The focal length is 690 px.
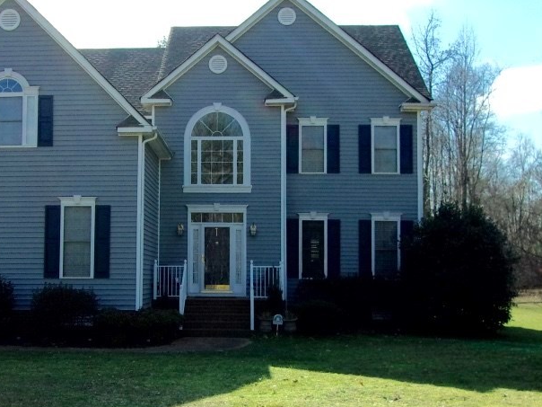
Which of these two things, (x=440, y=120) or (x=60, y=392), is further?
(x=440, y=120)

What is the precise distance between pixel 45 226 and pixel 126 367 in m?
6.20

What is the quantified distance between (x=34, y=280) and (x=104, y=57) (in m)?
10.2

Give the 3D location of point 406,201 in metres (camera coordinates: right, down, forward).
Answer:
(4.01, -0.04, 20.91)

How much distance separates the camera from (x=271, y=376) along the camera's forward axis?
11378mm

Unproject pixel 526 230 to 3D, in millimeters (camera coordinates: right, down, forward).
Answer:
(16256, 1752, 45217)

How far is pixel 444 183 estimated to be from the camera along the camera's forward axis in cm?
4446

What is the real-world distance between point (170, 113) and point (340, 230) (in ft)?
20.0

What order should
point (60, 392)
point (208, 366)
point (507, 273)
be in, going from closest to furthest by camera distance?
point (60, 392), point (208, 366), point (507, 273)

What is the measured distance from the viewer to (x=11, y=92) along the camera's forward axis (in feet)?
55.4

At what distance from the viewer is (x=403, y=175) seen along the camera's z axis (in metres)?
21.0

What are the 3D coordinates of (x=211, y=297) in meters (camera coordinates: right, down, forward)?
(-1.62, 2.56, 18.47)

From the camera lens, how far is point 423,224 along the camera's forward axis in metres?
19.5

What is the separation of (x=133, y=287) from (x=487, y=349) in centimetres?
828

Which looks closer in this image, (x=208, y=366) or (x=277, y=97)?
(x=208, y=366)

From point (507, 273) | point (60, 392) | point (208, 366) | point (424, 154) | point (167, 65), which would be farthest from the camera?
point (424, 154)

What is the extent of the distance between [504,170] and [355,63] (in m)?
32.1

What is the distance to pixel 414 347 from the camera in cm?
1579

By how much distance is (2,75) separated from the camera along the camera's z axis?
16802 mm

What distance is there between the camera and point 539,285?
42.1 m

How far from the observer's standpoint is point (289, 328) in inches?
695

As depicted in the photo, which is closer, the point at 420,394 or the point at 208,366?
the point at 420,394

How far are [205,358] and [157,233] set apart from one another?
266 inches
